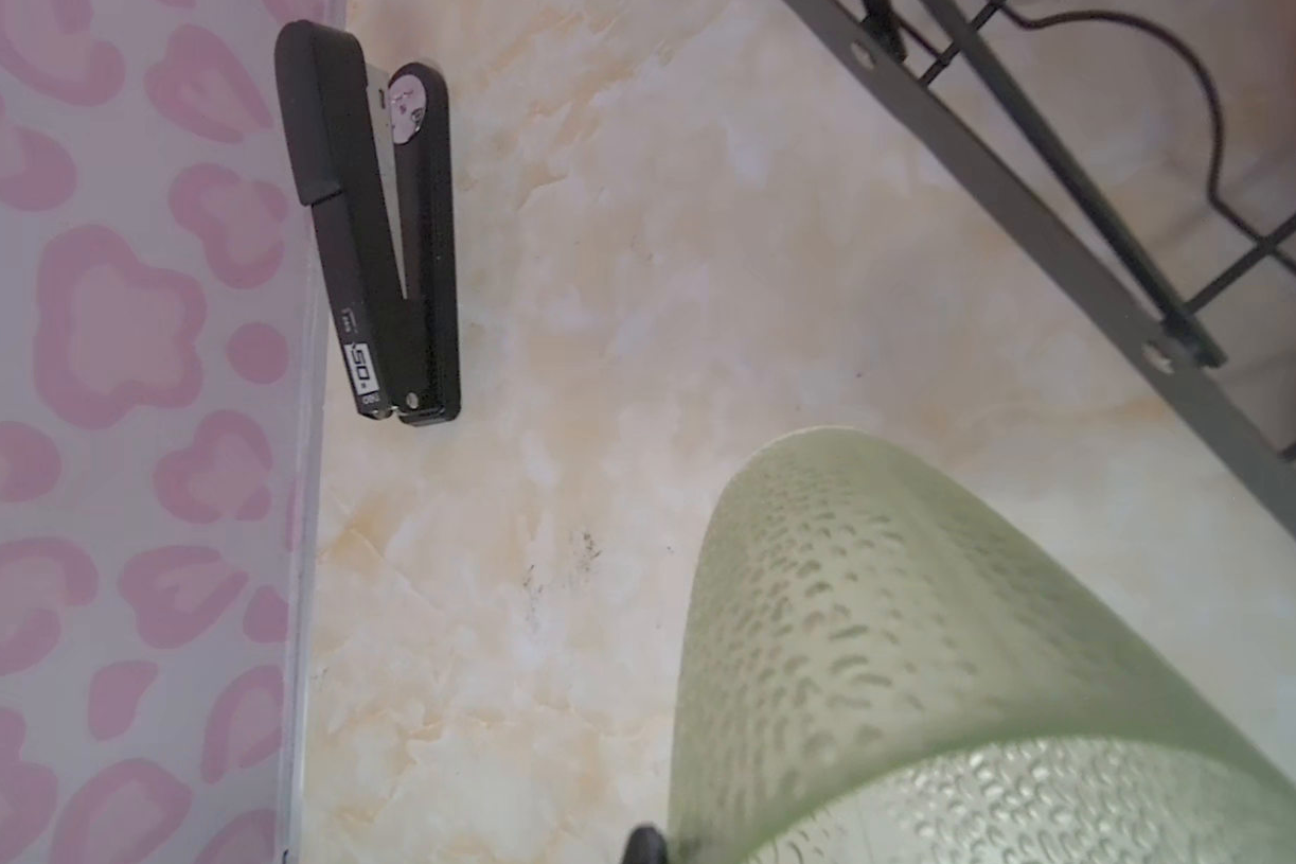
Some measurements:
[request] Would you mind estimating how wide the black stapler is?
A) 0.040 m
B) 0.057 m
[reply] B) 0.057 m
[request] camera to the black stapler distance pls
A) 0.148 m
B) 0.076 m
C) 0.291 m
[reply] C) 0.291 m
